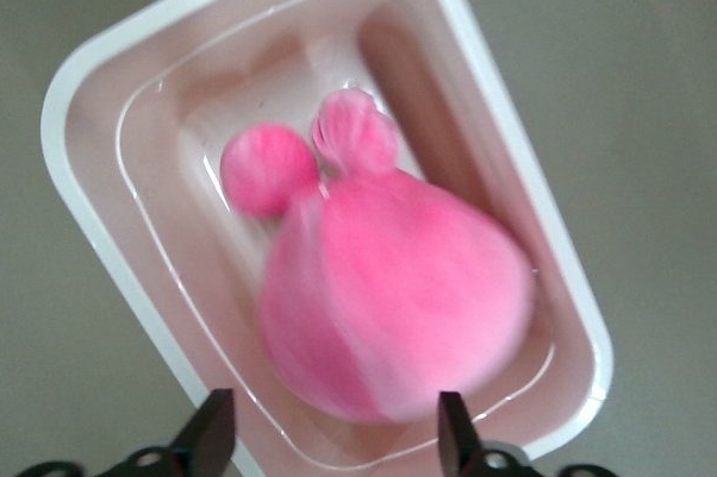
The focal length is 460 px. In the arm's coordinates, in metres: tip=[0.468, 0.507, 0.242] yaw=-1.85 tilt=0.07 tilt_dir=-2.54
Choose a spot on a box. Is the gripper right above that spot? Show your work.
Box: pixel (250, 45)
Going straight down, the gripper lands at: (341, 324)
Gap right in the image ≈ -0.063 m
Gap up in the image ≈ 0.175 m
Image right, in the arm's axes = (cos(yaw), sin(yaw)) = (cos(-1.85), sin(-1.85)) = (-0.276, -0.961)
Image up, in the arm's axes = (-sin(yaw), cos(yaw)) = (0.961, -0.276)
Move = gap right · image right + gap up · image up = -0.063 · (-0.276, -0.961) + 0.175 · (0.961, -0.276) = (0.186, 0.012) m
Target = tip + move = (0.468, 0.507) + (0.186, 0.012) = (0.654, 0.519) m
Length of the move = √(0.186² + 0.012²) = 0.186 m
Lined up (within 0.02 m)? 0.186 ≥ 0.02, so no
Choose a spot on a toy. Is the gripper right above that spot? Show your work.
Toy: pixel (396, 295)
Going straight down, the gripper lands at: (341, 324)
Gap right in the image ≈ 0.031 m
Gap up in the image ≈ 0.016 m
Image right, in the arm's axes = (cos(yaw), sin(yaw)) = (cos(-1.85), sin(-1.85)) = (-0.276, -0.961)
Image up, in the arm's axes = (-sin(yaw), cos(yaw)) = (0.961, -0.276)
Move = gap right · image right + gap up · image up = 0.031 · (-0.276, -0.961) + 0.016 · (0.961, -0.276) = (0.007, -0.034) m
Target = tip + move = (0.468, 0.507) + (0.007, -0.034) = (0.475, 0.473) m
Length of the move = √(0.007² + (-0.034)²) = 0.035 m
Lined up (within 0.02 m)? 0.035 ≥ 0.02, so no
